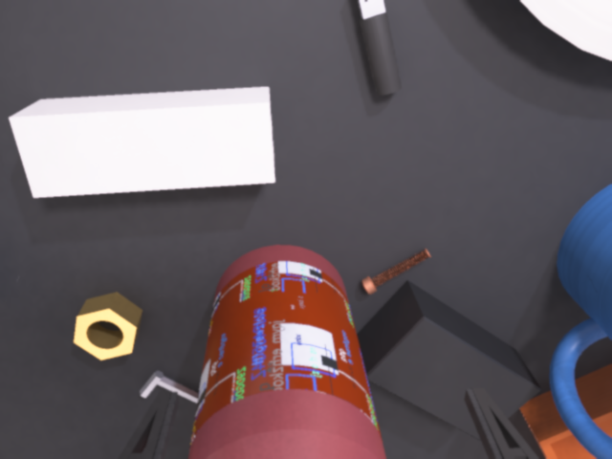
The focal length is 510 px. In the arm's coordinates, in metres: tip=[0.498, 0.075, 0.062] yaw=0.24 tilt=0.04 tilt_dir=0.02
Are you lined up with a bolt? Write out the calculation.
Bolt: at (393, 272)
Going straight down, the gripper lands at: (302, 236)
Offset right in the picture ~ 0.042 m
Offset up in the picture ~ -0.017 m
Picture right, in the arm's axes = (cos(yaw), sin(yaw)) = (cos(0.24), sin(0.24)) = (0.971, 0.238)
Picture up, in the arm's axes = (-sin(yaw), cos(yaw)) = (-0.238, 0.971)
Move = offset right * picture right + offset up * picture up = 0.042 * (0.971, 0.238) + (-0.017) * (-0.238, 0.971) = (0.045, -0.007) m
New position = tip + move = (0.498, 0.075) + (0.045, -0.007) = (0.543, 0.068) m
Length of the move = sqrt(0.045**2 + (-0.007)**2) = 0.046 m
Lined up (within 0.02 m)? 0.046 >= 0.02, so no
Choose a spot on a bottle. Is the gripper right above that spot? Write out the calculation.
Bottle: at (283, 365)
Going straight down, the gripper lands at: (302, 236)
Offset right in the picture ~ -0.010 m
Offset up in the picture ~ -0.004 m
Picture right, in the arm's axes = (cos(yaw), sin(yaw)) = (cos(0.24), sin(0.24)) = (0.971, 0.238)
Picture up, in the arm's axes = (-sin(yaw), cos(yaw)) = (-0.238, 0.971)
Move = offset right * picture right + offset up * picture up = -0.010 * (0.971, 0.238) + (-0.004) * (-0.238, 0.971) = (-0.009, -0.006) m
New position = tip + move = (0.498, 0.075) + (-0.009, -0.006) = (0.489, 0.069) m
Length of the move = sqrt((-0.009)**2 + (-0.006)**2) = 0.011 m
Lined up (within 0.02 m)? 0.011 < 0.02, so yes
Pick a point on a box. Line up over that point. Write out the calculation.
Box: at (441, 359)
Going straight down, the gripper lands at: (302, 236)
Offset right in the picture ~ 0.061 m
Offset up in the picture ~ -0.047 m
Picture right, in the arm's axes = (cos(yaw), sin(yaw)) = (cos(0.24), sin(0.24)) = (0.971, 0.238)
Picture up, in the arm's axes = (-sin(yaw), cos(yaw)) = (-0.238, 0.971)
Move = offset right * picture right + offset up * picture up = 0.061 * (0.971, 0.238) + (-0.047) * (-0.238, 0.971) = (0.070, -0.031) m
New position = tip + move = (0.498, 0.075) + (0.070, -0.031) = (0.568, 0.044) m
Length of the move = sqrt(0.070**2 + (-0.031)**2) = 0.077 m
Already lined up (within 0.02 m)? 0.077 >= 0.02, so no
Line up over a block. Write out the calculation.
Block: at (146, 142)
Going straight down, the gripper lands at: (302, 236)
Offset right in the picture ~ -0.057 m
Offset up in the picture ~ 0.053 m
Picture right, in the arm's axes = (cos(yaw), sin(yaw)) = (cos(0.24), sin(0.24)) = (0.971, 0.238)
Picture up, in the arm's axes = (-sin(yaw), cos(yaw)) = (-0.238, 0.971)
Move = offset right * picture right + offset up * picture up = -0.057 * (0.971, 0.238) + 0.053 * (-0.238, 0.971) = (-0.068, 0.038) m
New position = tip + move = (0.498, 0.075) + (-0.068, 0.038) = (0.430, 0.113) m
Length of the move = sqrt((-0.068)**2 + 0.038**2) = 0.078 m
Already lined up (within 0.02 m)? 0.078 >= 0.02, so no
